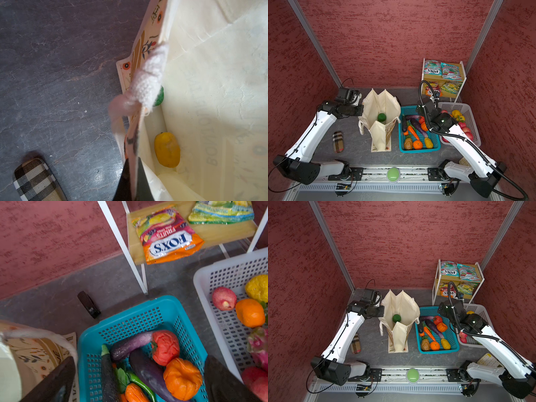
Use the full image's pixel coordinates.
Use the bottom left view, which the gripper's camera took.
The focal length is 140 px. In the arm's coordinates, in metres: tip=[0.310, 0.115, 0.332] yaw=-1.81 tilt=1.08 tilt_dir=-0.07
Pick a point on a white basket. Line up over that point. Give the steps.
White basket: at (223, 263)
Where the gripper would land: (171, 378)
Offset right in the image ≈ 0.157 m
Offset up in the image ≈ 0.222 m
Image right, in the arm's axes = (cos(yaw), sin(yaw)) = (cos(-1.81), sin(-1.81)) = (-0.237, -0.972)
Image up, in the arm's axes = (-sin(yaw), cos(yaw)) = (0.972, -0.237)
Move = offset right · image right + offset up · image up = 0.157 · (-0.237, -0.972) + 0.222 · (0.972, -0.237) = (0.179, -0.205) m
Target = tip + move = (0.310, 0.115) + (0.179, -0.205) = (0.489, -0.090) m
Distance to move = √(0.179² + (-0.205)²) = 0.272 m
Lined up to begin with (within 0.02 m)? 0.272 ≥ 0.02, so no
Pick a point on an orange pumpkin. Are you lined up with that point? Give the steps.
Orange pumpkin: at (182, 378)
Where the gripper would land: (171, 378)
Offset right in the image ≈ 0.021 m
Offset up in the image ≈ 0.000 m
Image right, in the arm's axes = (cos(yaw), sin(yaw)) = (cos(-1.81), sin(-1.81)) = (-0.237, -0.972)
Image up, in the arm's axes = (-sin(yaw), cos(yaw)) = (0.972, -0.237)
Move = offset right · image right + offset up · image up = 0.021 · (-0.237, -0.972) + 0.000 · (0.972, -0.237) = (-0.005, -0.020) m
Target = tip + move = (0.310, 0.115) + (-0.005, -0.020) = (0.305, 0.095) m
Distance to move = √((-0.005)² + (-0.020)²) = 0.021 m
Lined up (within 0.02 m)? 0.021 ≥ 0.02, so no
